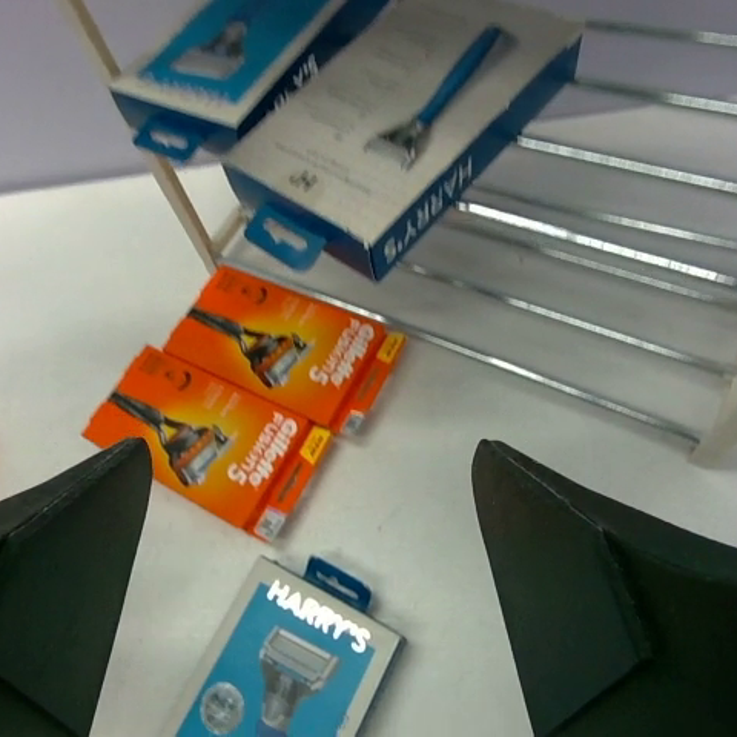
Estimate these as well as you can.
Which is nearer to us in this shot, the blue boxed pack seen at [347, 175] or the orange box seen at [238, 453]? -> blue boxed pack
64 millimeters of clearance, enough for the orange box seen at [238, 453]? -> no
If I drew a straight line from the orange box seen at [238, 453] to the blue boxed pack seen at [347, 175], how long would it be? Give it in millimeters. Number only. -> 245
